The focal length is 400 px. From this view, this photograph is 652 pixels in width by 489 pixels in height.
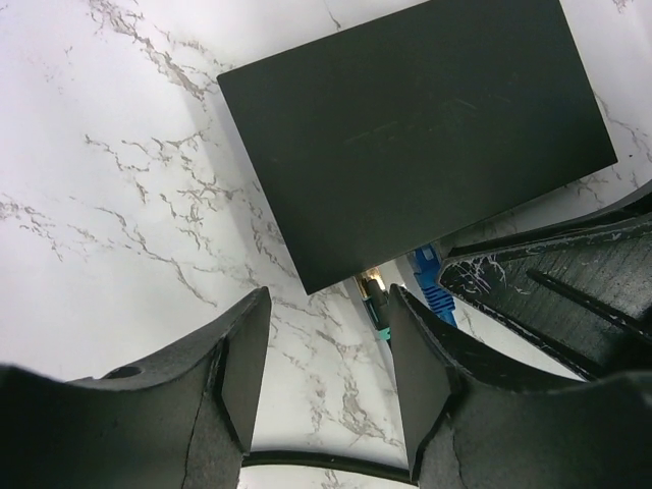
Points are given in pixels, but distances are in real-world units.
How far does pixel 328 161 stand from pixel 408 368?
9.4 cm

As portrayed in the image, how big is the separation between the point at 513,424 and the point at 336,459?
6.52 inches

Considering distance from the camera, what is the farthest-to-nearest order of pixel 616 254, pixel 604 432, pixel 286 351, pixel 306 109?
1. pixel 286 351
2. pixel 306 109
3. pixel 616 254
4. pixel 604 432

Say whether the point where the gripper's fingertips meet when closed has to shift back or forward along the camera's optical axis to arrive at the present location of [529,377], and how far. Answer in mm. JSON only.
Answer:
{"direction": "back", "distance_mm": 81}

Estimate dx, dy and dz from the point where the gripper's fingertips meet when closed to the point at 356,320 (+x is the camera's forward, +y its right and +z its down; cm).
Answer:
(4.7, 1.3, 1.8)

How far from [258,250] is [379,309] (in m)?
0.06

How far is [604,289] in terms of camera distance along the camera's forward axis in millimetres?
143

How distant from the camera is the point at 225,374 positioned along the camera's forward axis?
0.09 metres

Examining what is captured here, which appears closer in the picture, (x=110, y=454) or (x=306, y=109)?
(x=110, y=454)

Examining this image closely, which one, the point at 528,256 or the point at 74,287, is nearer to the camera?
the point at 528,256

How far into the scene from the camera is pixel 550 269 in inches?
5.98

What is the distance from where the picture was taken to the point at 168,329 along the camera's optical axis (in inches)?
7.34

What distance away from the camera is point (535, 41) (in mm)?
180

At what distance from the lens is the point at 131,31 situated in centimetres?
18.5

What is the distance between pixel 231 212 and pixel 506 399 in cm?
16.1

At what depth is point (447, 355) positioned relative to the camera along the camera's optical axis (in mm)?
83

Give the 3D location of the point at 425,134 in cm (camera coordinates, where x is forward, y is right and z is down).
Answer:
(17.4, 4.1, -4.9)

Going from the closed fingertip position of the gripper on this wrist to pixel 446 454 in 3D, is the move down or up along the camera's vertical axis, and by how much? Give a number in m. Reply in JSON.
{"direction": "down", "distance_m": 0.021}

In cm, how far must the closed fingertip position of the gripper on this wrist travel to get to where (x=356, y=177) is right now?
5.4

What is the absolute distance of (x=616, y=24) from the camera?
0.698 feet

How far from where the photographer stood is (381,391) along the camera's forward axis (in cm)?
19.8

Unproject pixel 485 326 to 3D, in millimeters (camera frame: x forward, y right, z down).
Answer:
(204, 79, 41)

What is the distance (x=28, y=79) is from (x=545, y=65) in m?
0.24

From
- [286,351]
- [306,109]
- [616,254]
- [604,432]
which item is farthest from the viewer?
[286,351]

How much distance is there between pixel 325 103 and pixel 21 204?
0.14 m

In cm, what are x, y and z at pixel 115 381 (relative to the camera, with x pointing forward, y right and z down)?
(6.4, -3.5, 2.2)
